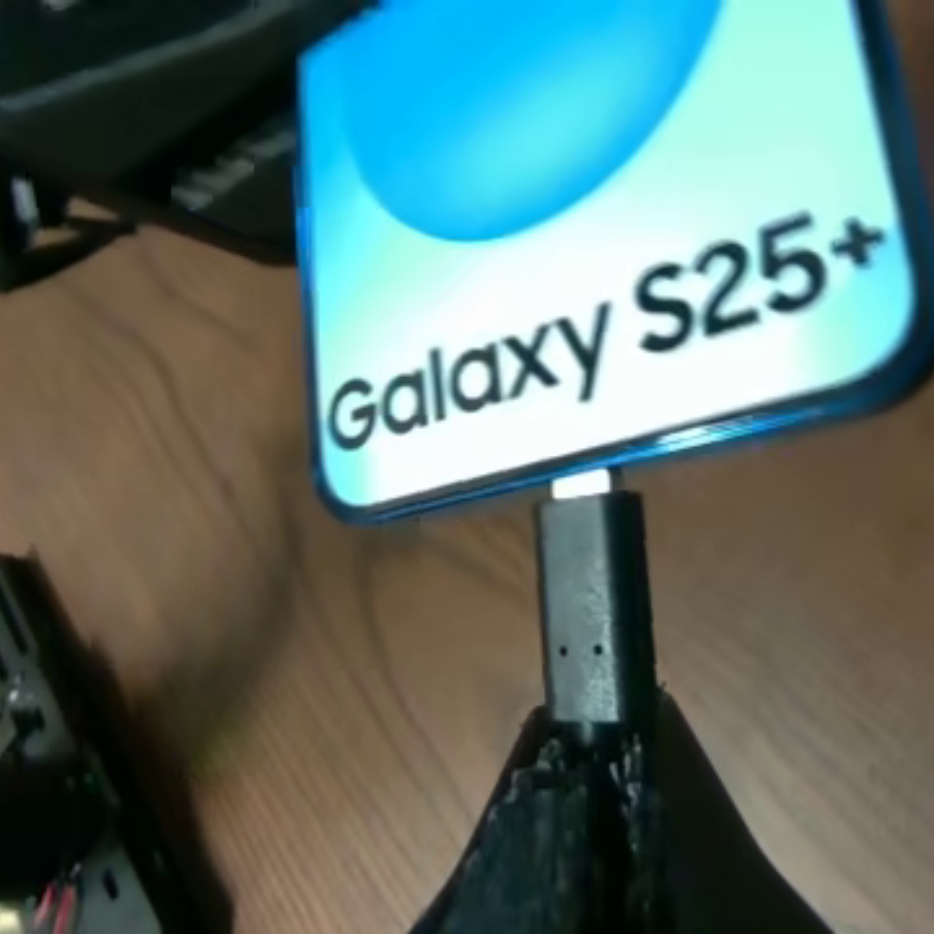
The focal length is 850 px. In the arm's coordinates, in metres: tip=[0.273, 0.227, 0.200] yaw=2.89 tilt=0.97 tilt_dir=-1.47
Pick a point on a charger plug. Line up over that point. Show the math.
Charger plug: pixel (592, 618)
Where the gripper would land: (881, 839)
Error right in the image ≈ 0.009 m (measured parallel to the ground, though from here the point appears left of the landing spot)
Error up in the image ≈ 0.014 m
Image right, in the arm's axes = (cos(yaw), sin(yaw)) = (cos(2.89), sin(2.89)) = (-0.969, 0.249)
Image up, in the arm's axes = (-sin(yaw), cos(yaw)) = (-0.249, -0.969)
Move = error right · image right + error up · image up = 0.009 · (-0.969, 0.249) + 0.014 · (-0.249, -0.969) = (-0.012, -0.011) m
Target = tip + move = (0.273, 0.227) + (-0.012, -0.011) = (0.261, 0.216) m
Length of the move = √((-0.012)² + (-0.011)²) = 0.016 m
Lined up to begin with (within 0.02 m)? 0.016 < 0.02, so yes
